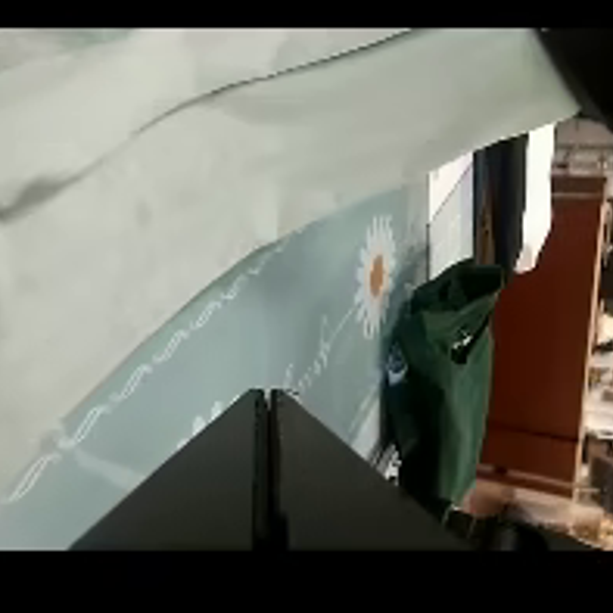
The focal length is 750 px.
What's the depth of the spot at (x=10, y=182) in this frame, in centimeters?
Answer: Approximately 26.6cm
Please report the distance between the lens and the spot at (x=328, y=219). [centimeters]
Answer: Approximately 55.5cm
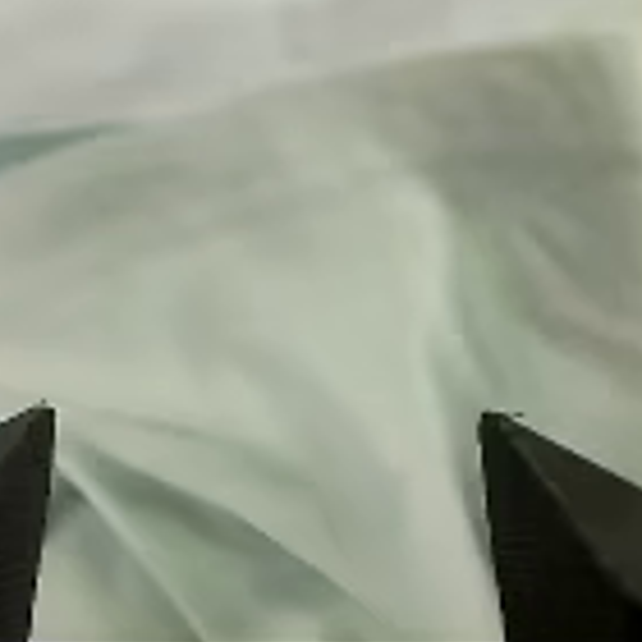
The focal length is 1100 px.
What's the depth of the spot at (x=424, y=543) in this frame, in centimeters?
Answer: Approximately 27.1cm
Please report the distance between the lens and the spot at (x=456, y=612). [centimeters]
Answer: Approximately 28.0cm
